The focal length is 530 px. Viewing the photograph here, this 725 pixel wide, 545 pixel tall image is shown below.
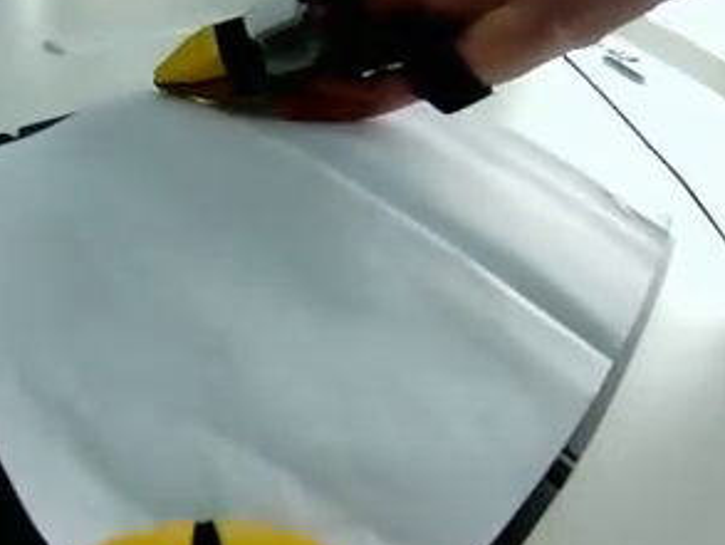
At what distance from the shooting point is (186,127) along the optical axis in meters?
0.263

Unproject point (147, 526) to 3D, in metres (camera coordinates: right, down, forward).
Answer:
(-0.049, 0.063, 0.109)

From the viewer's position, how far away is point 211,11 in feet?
1.805

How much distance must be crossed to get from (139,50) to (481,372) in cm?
38.9

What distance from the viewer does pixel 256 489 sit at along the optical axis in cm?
12.6

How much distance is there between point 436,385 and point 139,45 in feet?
1.324

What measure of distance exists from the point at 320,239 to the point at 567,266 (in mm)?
119

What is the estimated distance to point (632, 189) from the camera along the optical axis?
0.374 m

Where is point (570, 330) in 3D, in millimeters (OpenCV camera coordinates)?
(86, 22, 201)

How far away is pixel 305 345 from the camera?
0.168 meters

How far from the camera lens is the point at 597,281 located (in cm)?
23.2

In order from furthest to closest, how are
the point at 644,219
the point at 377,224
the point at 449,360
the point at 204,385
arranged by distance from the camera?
1. the point at 644,219
2. the point at 377,224
3. the point at 449,360
4. the point at 204,385

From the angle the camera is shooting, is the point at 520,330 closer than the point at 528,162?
Yes

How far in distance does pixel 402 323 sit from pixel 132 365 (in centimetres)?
9.2

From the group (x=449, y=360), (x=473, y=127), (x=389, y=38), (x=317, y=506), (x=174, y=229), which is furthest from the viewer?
(x=473, y=127)

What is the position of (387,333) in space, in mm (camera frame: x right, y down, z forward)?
(9, 21, 179)

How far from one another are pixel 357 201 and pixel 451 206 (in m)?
0.048

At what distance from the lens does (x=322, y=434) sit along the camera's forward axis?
0.144m

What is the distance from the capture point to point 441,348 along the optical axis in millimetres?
179

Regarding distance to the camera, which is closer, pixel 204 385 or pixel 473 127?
pixel 204 385

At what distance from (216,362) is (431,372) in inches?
2.76

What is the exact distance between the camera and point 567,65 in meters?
0.737

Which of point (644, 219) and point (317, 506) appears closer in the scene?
point (317, 506)
